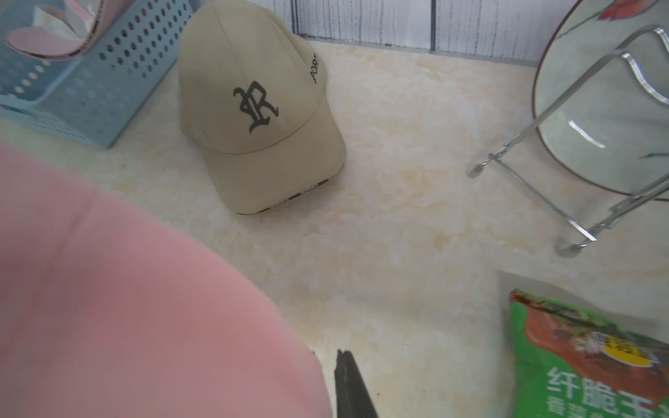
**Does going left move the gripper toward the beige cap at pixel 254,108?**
yes

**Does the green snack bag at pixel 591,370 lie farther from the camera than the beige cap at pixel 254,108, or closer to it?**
closer

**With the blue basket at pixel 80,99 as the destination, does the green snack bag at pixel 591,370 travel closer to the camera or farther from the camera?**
farther

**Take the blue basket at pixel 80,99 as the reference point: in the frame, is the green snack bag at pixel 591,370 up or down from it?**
down

